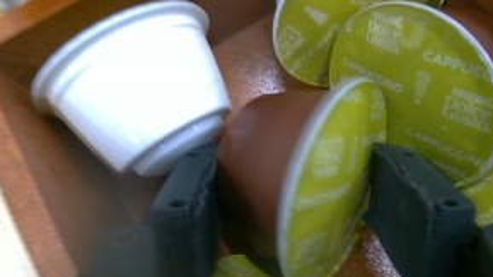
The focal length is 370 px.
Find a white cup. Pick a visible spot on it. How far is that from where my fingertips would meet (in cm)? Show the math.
Where the fingertips would meet: at (294, 171), depth ≈ 11.2 cm
White cup: at (128, 82), depth ≈ 8.9 cm
Ahead = object depth - fingertip depth = 8.9 - 11.2 = -2.3 cm
Right of the fingertips ≈ -4.2 cm
Down from the fingertips ≈ -2.3 cm
Total distance = √(ahead² + right² + down²) = √((-2.3)² + (-4.2)² + (-2.3)²) = 5.3 cm
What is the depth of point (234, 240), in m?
0.10
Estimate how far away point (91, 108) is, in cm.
9.1
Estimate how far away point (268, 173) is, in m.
0.07
